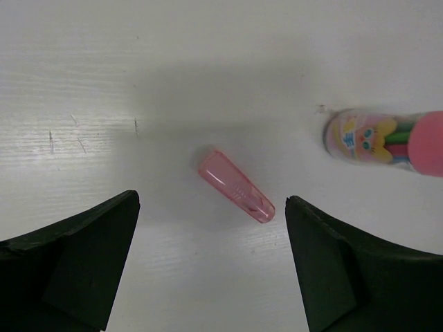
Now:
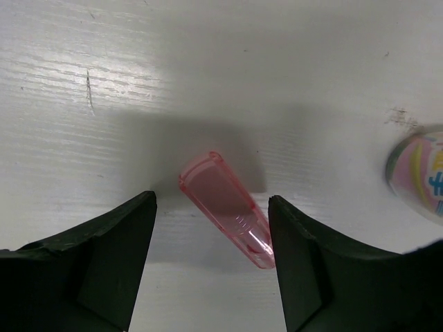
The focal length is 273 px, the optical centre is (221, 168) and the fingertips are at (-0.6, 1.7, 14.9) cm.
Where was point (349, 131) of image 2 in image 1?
[293, 123]
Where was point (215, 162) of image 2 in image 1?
[219, 156]
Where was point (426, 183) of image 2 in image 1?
[343, 142]
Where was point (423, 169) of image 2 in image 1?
[339, 134]
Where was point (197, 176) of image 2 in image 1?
[209, 165]
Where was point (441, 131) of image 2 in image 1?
[346, 112]
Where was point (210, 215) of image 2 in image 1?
[220, 189]
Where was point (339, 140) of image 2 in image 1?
[289, 129]
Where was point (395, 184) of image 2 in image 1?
[330, 148]
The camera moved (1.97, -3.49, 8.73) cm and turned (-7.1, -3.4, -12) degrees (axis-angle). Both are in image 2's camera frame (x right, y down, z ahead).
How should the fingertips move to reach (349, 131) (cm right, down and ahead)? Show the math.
In image 1: (293, 123)
Lens distortion: small
Corrected for the turn = (293, 123) rotated by (7.1, 3.4, 12) degrees = (324, 105)
Disparity in y = 105 − 131 = -26 px
Pixels from centre = 105 − 168 = -63 px
Depth = (focal length × move down − pixels from centre × move ahead) / disparity = (273 × (-3.49) − (-63) × 8.73) / (-26) = (-952.77 − (-549.99)) / (-26) = -402.78 / (-26) = 15.5 cm
Right of the camera = (x − centre x) × depth / focal length = (349 − 221) × 15.5 / 273 = 7.3 cm
Down from the camera = (y − centre y) × depth / focal length = (131 − 168) × 15.5 / 273 = -2.1 cm
From the fingertips = (right, down, depth) − fingertips = (7.3, -2.1, 15.5) − (-0.6, 1.7, 14.9) = (7.9, -3.8, 0.6) cm
Between the fingers? no
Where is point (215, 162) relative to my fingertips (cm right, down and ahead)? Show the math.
In image 1: (219, 156)
Lens distortion: small
Corrected for the turn = (219, 156) rotated by (7.1, 3.4, 12) degrees = (241, 123)
Disparity in y = 123 − 162 = -39 px
Pixels from centre = 123 − 168 = -45 px
Depth = (focal length × move down − pixels from centre × move ahead) / disparity = (273 × (-3.49) − (-45) × 8.73) / (-39) = (-952.77 − (-392.85)) / (-39) = -559.92 / (-39) = 14.4 cm
Right of the camera = (x − centre x) × depth / focal length = (215 − 221) × 14.4 / 273 = -0.3 cm
Down from the camera = (y − centre y) × depth / focal length = (162 − 168) × 14.4 / 273 = -0.3 cm
From the fingertips = (right, down, depth) − fingertips = (-0.3, -0.3, 14.4) − (-0.6, 1.7, 14.9) = (0.3, -2.0, -0.5) cm
Between the fingers? maybe
